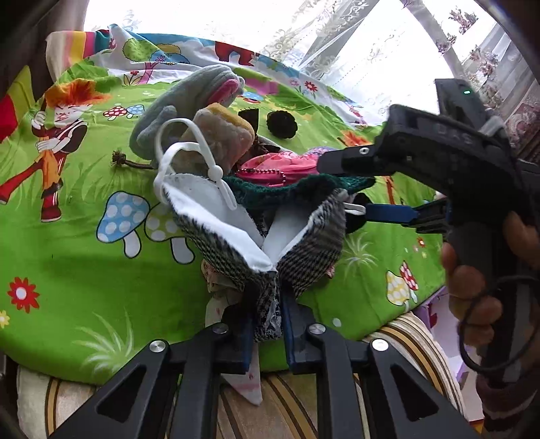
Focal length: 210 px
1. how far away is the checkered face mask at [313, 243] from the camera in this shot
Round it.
11 centimeters.
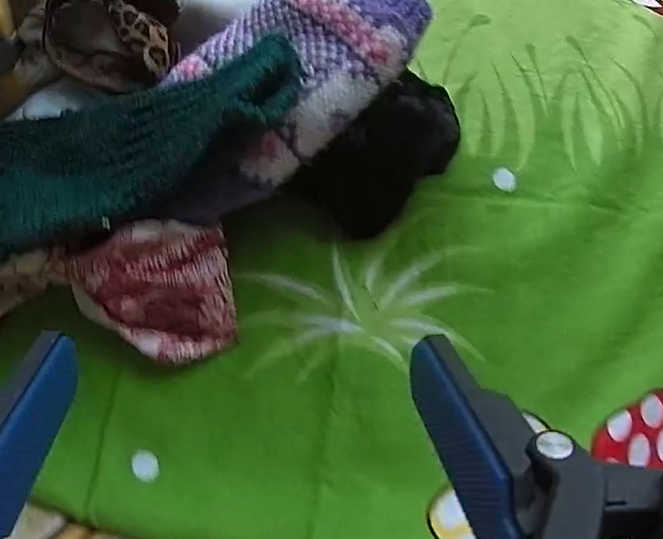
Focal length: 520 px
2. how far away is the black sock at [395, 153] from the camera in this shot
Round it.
17 centimeters.
